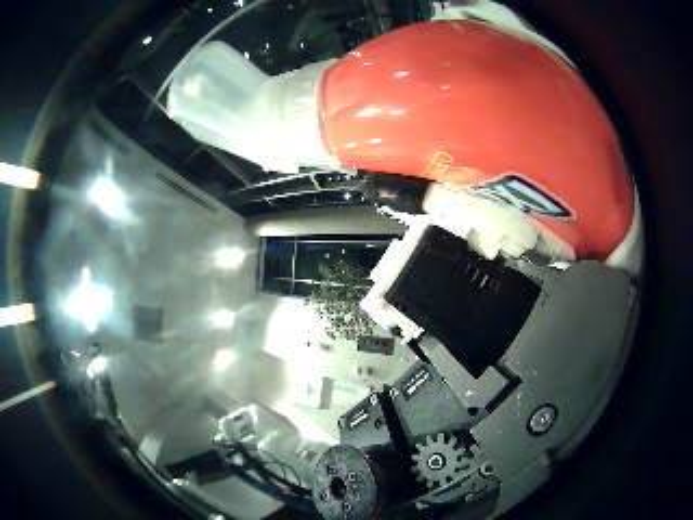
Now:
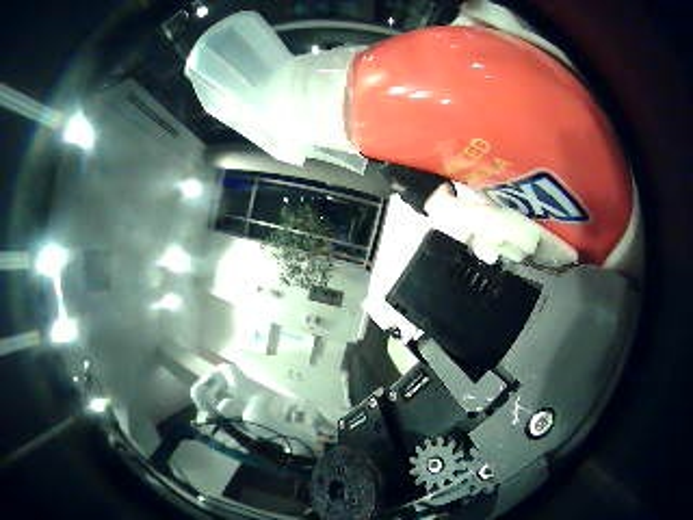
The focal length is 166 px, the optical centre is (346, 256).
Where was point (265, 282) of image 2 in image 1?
[314, 337]
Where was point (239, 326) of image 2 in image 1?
[290, 380]
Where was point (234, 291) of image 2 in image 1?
[284, 347]
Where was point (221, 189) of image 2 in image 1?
[264, 255]
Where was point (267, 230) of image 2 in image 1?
[310, 287]
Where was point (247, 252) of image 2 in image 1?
[293, 309]
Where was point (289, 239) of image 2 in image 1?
[331, 292]
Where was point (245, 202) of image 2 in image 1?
[288, 264]
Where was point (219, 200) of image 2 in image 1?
[263, 265]
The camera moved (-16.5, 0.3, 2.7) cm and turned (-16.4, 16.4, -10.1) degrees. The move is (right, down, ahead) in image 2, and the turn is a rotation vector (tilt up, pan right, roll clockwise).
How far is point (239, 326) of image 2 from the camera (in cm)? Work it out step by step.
In image 1: (290, 380)
Lens distortion: too large to triangulate
Depth: about 329.1 cm
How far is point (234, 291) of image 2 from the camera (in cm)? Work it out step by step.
In image 1: (284, 347)
Lens distortion: too large to triangulate
Depth: about 326.2 cm
